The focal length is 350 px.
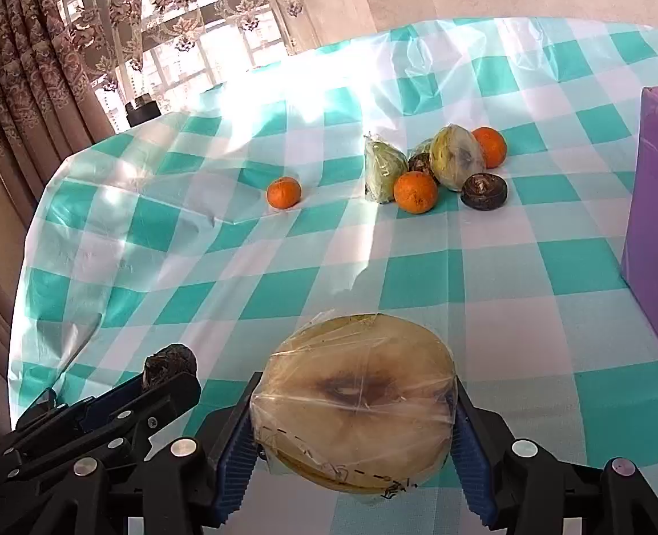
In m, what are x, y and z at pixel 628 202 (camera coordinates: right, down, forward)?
(0.254, -0.062, 0.218)

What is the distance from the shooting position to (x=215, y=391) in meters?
0.215

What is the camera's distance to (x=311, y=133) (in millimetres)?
480

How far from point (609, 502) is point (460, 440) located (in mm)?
46

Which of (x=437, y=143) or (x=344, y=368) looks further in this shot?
(x=437, y=143)

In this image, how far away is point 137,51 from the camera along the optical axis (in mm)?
829

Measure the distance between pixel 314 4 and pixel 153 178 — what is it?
94.8 cm

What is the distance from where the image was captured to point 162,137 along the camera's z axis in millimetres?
448

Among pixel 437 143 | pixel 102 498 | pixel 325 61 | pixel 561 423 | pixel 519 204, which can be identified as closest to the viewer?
pixel 102 498

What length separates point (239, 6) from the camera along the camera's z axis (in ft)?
3.145

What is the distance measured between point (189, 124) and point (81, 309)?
321 mm

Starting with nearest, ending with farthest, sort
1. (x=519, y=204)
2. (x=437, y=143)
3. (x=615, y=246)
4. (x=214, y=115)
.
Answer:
(x=615, y=246) → (x=519, y=204) → (x=437, y=143) → (x=214, y=115)

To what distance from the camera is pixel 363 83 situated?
442 mm

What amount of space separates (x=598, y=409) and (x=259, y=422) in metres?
0.148

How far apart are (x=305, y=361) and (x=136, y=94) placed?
1.140 meters

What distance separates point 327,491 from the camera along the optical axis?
0.139 m

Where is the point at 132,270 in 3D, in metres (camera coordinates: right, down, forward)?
(-0.235, 0.000, 0.375)

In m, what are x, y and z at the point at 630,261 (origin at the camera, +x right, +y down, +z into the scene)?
(0.178, -0.007, 0.152)

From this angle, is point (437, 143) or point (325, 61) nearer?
point (437, 143)

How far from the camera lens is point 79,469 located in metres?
0.058

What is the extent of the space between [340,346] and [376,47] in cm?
45.3

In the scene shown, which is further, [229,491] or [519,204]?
[519,204]

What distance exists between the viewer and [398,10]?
782 millimetres
